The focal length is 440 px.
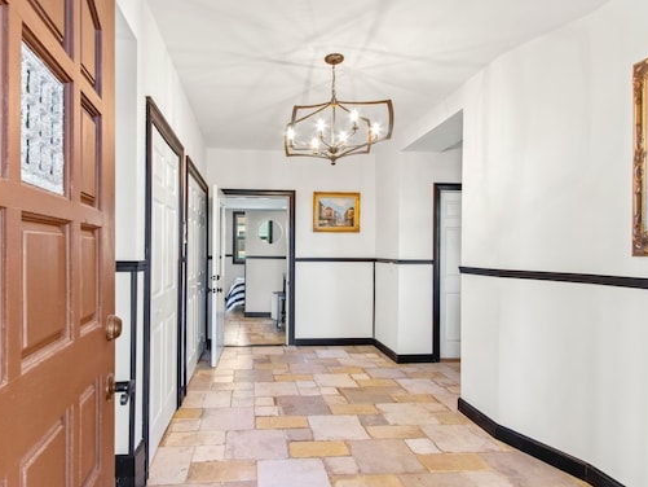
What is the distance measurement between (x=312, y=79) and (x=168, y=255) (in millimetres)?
1707

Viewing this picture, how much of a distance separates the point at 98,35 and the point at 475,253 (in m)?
2.90

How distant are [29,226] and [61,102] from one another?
0.29 meters

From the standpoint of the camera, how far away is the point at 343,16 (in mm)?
2440

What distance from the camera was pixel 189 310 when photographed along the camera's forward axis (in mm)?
3883

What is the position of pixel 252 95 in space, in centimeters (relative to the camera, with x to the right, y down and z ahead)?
(-61, -125, 366)

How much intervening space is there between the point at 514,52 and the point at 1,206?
3101mm

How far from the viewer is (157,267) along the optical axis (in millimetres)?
2553

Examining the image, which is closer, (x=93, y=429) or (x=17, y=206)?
(x=17, y=206)

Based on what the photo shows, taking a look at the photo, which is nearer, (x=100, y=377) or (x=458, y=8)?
(x=100, y=377)

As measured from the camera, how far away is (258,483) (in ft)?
7.57

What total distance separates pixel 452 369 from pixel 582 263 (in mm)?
2581

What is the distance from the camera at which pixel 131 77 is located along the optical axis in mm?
2087

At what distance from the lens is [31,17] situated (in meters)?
0.70

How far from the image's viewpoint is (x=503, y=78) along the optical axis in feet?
9.92

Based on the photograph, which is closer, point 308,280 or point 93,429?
point 93,429

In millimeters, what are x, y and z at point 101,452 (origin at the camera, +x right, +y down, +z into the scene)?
(-578, 542, 1090)

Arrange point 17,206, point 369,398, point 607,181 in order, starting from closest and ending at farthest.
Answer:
point 17,206 → point 607,181 → point 369,398

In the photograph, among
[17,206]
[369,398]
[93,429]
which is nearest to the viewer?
[17,206]

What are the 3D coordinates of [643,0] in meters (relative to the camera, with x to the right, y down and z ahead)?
(1.51, -1.15, 2.20)

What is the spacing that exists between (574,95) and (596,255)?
0.90 metres

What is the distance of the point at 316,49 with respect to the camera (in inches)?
112

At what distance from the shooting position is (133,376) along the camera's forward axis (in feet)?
7.04
